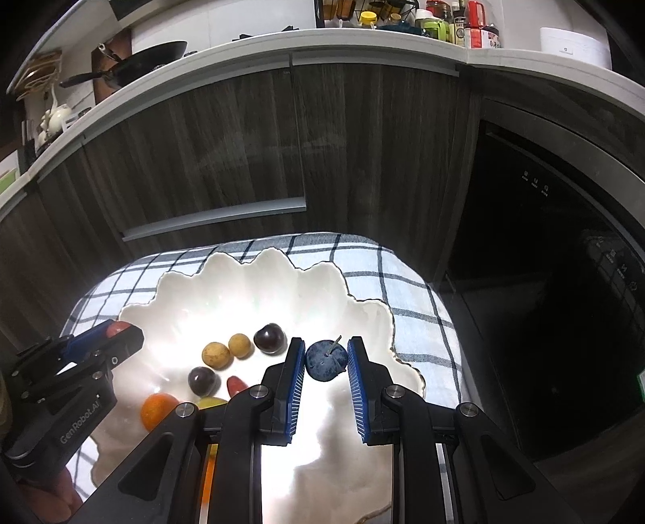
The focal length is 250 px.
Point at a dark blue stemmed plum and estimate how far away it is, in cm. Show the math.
Pixel: (325, 358)
Edges: (319, 340), (332, 379)
Size in pixels = √((332 − 319)² + (379 − 340)²) = 41 px
Physical size ≈ 1.9 cm
Distance from the camera = focal length × physical size / size in pixels = 250 × 1.9 / 41 = 11.6 cm
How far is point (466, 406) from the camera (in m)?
0.065
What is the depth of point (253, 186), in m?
0.533
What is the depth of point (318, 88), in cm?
38.5
